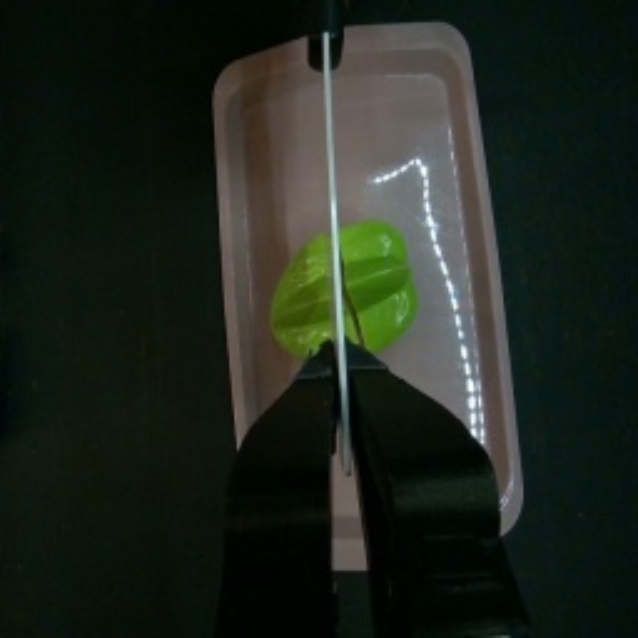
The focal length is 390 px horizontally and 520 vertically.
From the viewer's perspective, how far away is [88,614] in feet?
0.732

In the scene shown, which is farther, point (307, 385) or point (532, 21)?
point (532, 21)

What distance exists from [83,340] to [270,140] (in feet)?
0.487

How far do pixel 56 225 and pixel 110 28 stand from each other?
10.7 centimetres

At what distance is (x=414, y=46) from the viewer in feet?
0.764

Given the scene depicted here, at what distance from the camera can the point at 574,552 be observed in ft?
0.708

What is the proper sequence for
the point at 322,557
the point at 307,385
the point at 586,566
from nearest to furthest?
1. the point at 322,557
2. the point at 307,385
3. the point at 586,566

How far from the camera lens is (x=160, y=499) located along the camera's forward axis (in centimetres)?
22.8

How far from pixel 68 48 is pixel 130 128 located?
0.064 m

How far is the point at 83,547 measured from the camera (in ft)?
0.744

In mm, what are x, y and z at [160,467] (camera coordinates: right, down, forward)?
(-95, 66, 230)

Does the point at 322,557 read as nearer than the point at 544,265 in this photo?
Yes

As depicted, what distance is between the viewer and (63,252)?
0.809ft

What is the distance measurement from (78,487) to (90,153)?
15.8cm

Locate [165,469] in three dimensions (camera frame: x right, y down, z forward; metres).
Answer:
(-0.092, 0.068, 0.230)

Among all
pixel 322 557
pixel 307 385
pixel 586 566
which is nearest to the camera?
pixel 322 557

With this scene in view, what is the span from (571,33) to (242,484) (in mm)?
289

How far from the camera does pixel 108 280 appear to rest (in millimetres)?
243

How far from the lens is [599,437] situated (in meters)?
0.218

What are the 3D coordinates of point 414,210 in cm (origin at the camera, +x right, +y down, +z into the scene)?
(5.8, -4.9, 24.0)

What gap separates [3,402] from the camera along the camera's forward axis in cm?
23.8

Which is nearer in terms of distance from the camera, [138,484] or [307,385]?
[307,385]

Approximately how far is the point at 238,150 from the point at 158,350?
0.347ft
